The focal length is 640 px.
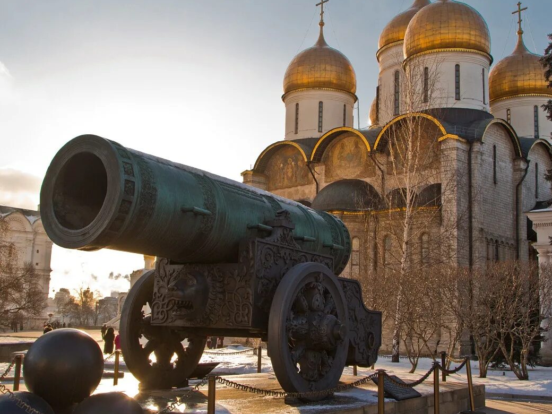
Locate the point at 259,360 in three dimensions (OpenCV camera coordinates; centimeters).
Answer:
(-29, 261, 1093)

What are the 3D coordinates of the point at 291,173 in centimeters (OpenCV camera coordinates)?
(65, -140, 2661)

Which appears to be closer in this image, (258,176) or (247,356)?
(247,356)

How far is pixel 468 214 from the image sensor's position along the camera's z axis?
812 inches

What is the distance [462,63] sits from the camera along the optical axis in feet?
77.2

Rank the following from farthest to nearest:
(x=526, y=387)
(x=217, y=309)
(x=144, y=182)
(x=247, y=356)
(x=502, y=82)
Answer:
(x=502, y=82), (x=247, y=356), (x=526, y=387), (x=217, y=309), (x=144, y=182)

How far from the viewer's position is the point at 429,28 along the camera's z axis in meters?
23.5

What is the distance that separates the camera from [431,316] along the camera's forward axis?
14.6 meters

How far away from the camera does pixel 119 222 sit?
438 cm

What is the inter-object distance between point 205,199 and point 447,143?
16.8m

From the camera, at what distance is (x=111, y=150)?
14.5 feet

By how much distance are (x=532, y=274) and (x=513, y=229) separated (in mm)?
7048

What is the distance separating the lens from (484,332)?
14551mm

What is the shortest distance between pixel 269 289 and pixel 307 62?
2392 cm

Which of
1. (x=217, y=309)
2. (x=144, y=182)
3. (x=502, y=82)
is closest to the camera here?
(x=144, y=182)

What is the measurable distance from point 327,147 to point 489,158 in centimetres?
627

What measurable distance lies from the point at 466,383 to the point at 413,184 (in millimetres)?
10058

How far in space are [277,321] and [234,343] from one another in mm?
18995

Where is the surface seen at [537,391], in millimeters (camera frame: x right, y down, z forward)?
(4544, 3200, 11137)

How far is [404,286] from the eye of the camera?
48.9 feet

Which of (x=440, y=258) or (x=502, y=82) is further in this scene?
(x=502, y=82)

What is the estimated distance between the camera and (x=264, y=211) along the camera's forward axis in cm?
584

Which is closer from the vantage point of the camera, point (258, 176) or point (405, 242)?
point (405, 242)
